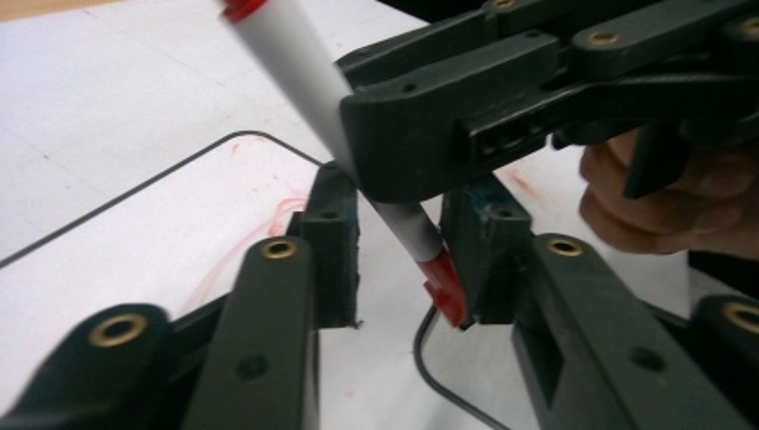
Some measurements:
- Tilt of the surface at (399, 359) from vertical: 90 deg
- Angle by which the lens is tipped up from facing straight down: 46 deg
